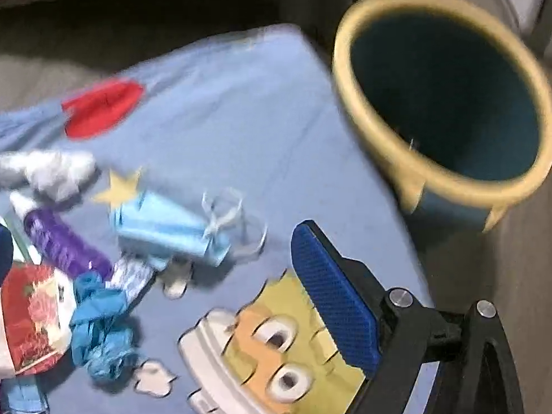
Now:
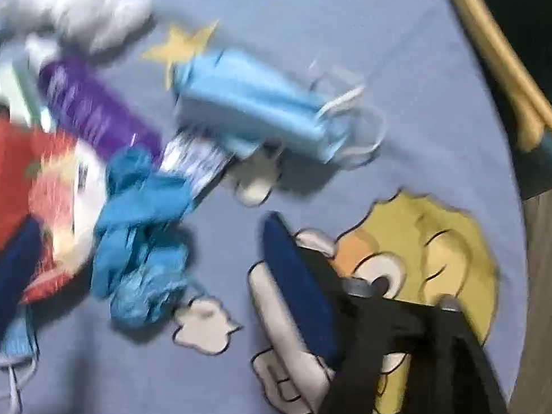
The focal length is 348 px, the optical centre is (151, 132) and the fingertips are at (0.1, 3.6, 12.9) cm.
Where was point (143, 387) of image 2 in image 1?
out of view
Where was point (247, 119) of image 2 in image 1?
[156, 246]
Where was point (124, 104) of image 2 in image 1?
[81, 241]
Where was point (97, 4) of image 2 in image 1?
[55, 166]
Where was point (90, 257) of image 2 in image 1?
[70, 341]
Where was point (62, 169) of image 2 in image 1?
[47, 289]
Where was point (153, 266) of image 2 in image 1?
[108, 343]
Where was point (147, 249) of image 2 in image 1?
[104, 333]
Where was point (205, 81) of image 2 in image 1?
[129, 223]
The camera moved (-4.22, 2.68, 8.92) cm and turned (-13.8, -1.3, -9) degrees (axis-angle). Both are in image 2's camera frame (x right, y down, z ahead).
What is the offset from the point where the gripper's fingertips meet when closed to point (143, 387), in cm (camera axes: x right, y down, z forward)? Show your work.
Match in image 1: out of view, so can't triangulate
Depth by eye ≈ 13.7 cm
Right of the camera ≈ -0.4 cm
Down from the camera ≈ 12.5 cm
From the fingertips = (right, down, depth) - fingertips = (-0.4, 12.5, 13.7) - (0.1, 3.6, 12.9) = (-0.5, 8.9, 0.8) cm
Between the fingers? no
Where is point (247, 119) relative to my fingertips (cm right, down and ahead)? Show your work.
Match in image 1: (156, 246)
Lens distortion: small
Corrected for the turn = (156, 246) rotated by (13.8, 1.3, 9) degrees = (153, 159)
Disparity in x = 153 - 247 = -94 px
Pixels from centre = 153 - 151 = 2 px
Depth = (focal length · move right - pixels from centre · move ahead) / disparity = (348 · (-4.22) - 2 · 8.92) / (-94) = (-1468.56 - 17.84) / (-94) = -1486.4 / (-94) = 15.8 cm
Right of the camera = (x - centre x) · depth / focal length = (247 - 151) · 15.8 / 348 = 4.4 cm
Down from the camera = (y - centre y) · depth / focal length = (119 - 132) · 15.8 / 348 = -0.6 cm
From the fingertips = (right, down, depth) - fingertips = (4.4, -0.6, 15.8) - (0.1, 3.6, 12.9) = (4.3, -4.2, 2.9) cm
Between the fingers? no
